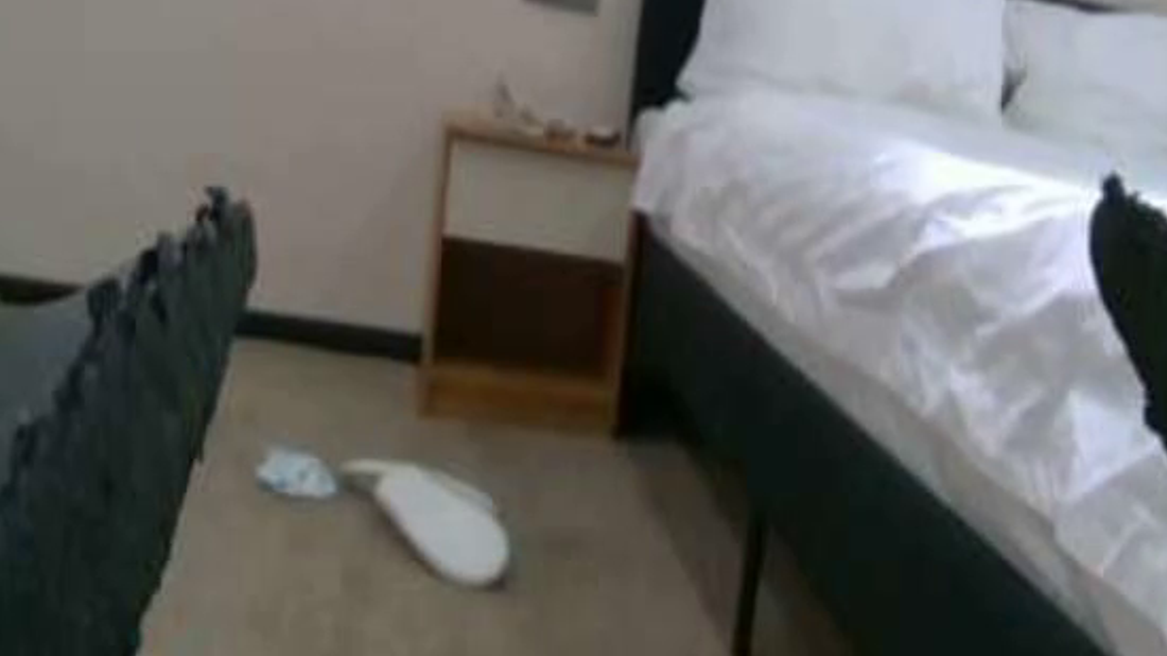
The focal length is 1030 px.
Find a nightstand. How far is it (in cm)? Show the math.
Location: (533, 234)
Endpoints: (432, 264), (628, 283)
Apparent size = √((628 − 432)² + (283 − 264)²) = 197 px
Physical size ≈ 39.7 cm
Distance = focal length × physical size / apparent size = 1030 × 39.7 / 197 = 207.6 cm
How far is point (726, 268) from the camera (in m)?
1.455
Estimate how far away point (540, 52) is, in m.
2.290
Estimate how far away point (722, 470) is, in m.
2.026
